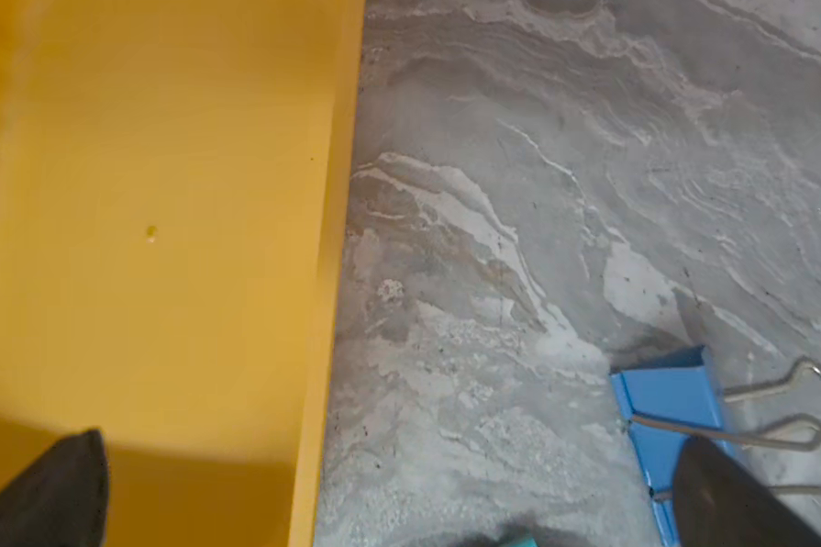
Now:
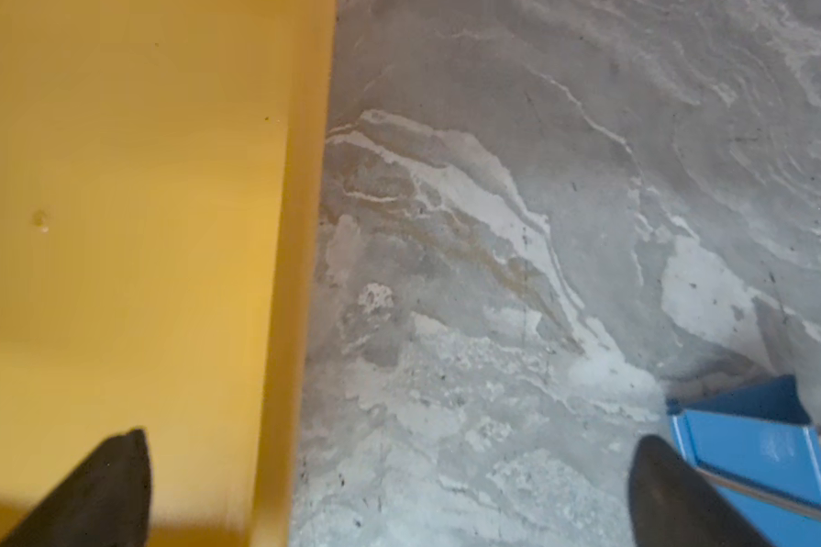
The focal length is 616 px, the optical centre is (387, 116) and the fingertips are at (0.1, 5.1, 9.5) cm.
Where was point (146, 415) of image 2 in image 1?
[218, 378]
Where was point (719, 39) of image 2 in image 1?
[636, 98]
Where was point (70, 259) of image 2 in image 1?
[168, 259]
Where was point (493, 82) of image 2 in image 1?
[474, 131]
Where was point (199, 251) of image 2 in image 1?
[261, 255]
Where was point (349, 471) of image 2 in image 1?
[371, 424]
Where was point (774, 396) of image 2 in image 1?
[688, 359]
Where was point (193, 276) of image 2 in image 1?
[256, 273]
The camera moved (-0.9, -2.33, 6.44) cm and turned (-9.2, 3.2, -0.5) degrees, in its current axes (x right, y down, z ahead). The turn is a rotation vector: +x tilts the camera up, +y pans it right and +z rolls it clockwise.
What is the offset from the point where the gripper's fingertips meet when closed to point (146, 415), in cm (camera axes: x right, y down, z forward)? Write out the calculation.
Same point in image 1: (218, 378)
Lens distortion: small
Corrected for the turn = (218, 378) rotated by (9.2, -3.2, 0.5) degrees = (189, 269)
Parallax in y = 269 - 415 = -146 px
Pixels from centre = 269 - 116 = 153 px
Depth = (focal length * move down - pixels from centre * move ahead) / parallax = (616 * (-2.33) - 153 * 6.44) / (-146) = (-1435.28 - 985.32) / (-146) = -2420.6 / (-146) = 16.6 cm
Right of the camera: about -6.5 cm
Down from the camera: about 7.5 cm
From the fingertips = (right, down, depth) - fingertips = (-6.5, 7.5, 16.6) - (0.1, 5.1, 9.5) = (-6.6, 2.4, 7.1) cm
Between the fingers? no
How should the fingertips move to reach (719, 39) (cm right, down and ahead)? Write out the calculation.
Same point in image 1: (636, 98)
Lens distortion: small
Corrected for the turn = (636, 98) rotated by (9.2, -3.2, 0.5) degrees = (601, 1)
Parallax in x = 601 - 719 = -118 px
Pixels from centre = 601 - 387 = 214 px
Depth = (focal length * move right - pixels from centre * move ahead) / parallax = (616 * (-0.9) - 214 * 6.44) / (-118) = (-554.4 - 1378.16) / (-118) = -1932.56 / (-118) = 16.4 cm
Right of the camera: about 8.9 cm
Down from the camera: about -1.9 cm
From the fingertips = (right, down, depth) - fingertips = (8.9, -1.9, 16.4) - (0.1, 5.1, 9.5) = (8.8, -7.0, 6.9) cm
Between the fingers? no
